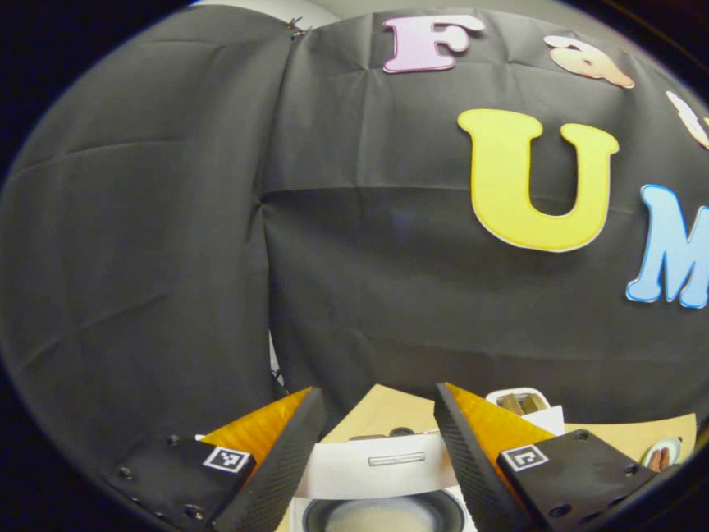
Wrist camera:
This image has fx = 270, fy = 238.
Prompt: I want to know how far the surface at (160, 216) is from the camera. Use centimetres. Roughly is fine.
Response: About 46 centimetres

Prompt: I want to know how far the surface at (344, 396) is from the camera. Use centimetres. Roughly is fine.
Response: About 72 centimetres

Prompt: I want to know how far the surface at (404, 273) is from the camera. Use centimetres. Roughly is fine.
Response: About 55 centimetres

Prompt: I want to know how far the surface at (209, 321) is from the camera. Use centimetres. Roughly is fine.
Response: About 58 centimetres

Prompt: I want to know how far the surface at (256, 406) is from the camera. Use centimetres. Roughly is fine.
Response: About 68 centimetres

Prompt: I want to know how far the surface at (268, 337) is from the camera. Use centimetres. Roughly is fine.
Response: About 73 centimetres

